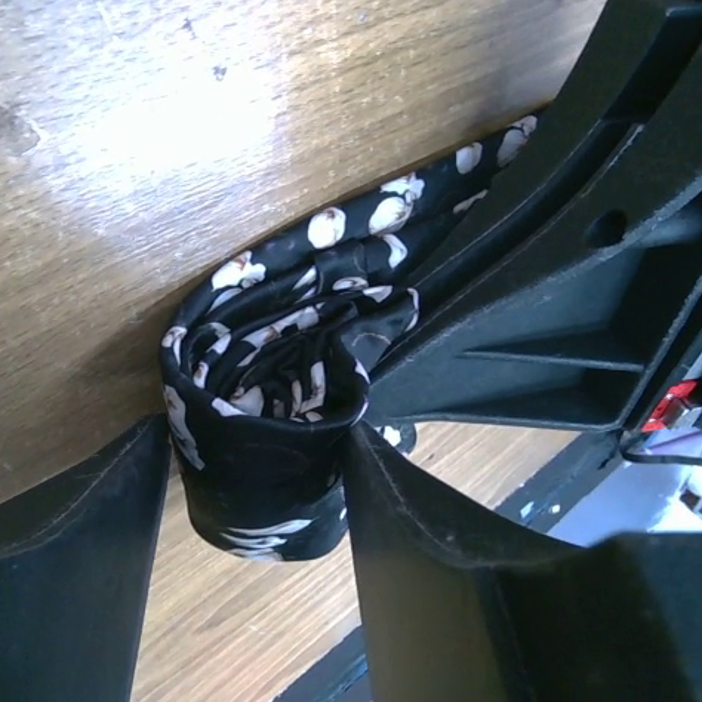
What is the Euclidean distance from the gripper fingertips to the floral cloth @ x=274, y=342?
Answer:
2.2 centimetres
